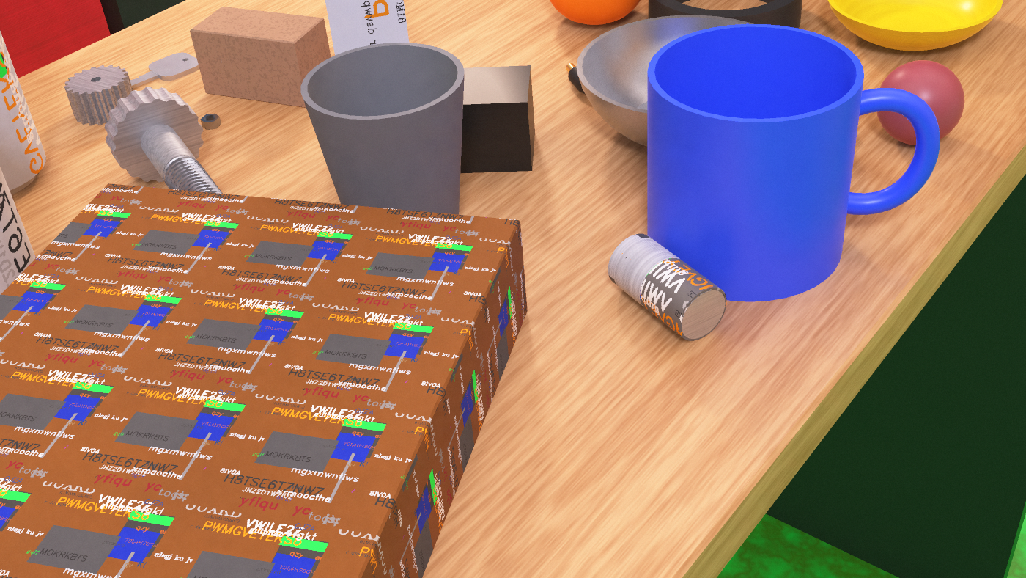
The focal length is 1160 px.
- how far away is the gear at (x=97, y=93) from the camera in this shot
In centimeters, please.
- 67.2 centimetres.
- The nut at (x=210, y=121) is how far from the box at (x=259, y=53) (centimeters)?
- 4.8 centimetres.
- How far back from the lens is the mug at (x=768, y=172) (centimeters)?
- 46.9 centimetres.
- Which of pixel (x=445, y=202) and the box at (x=259, y=53) is at the greater distance from the camera?
- The box at (x=259, y=53).
- What's the camera's distance to the nut at (x=210, y=121) (centimeters)?
- 66.6 centimetres.
- Any idea how far the gear at (x=97, y=93) is from the mug at (x=768, y=172) (centimeters)?
- 40.6 centimetres.
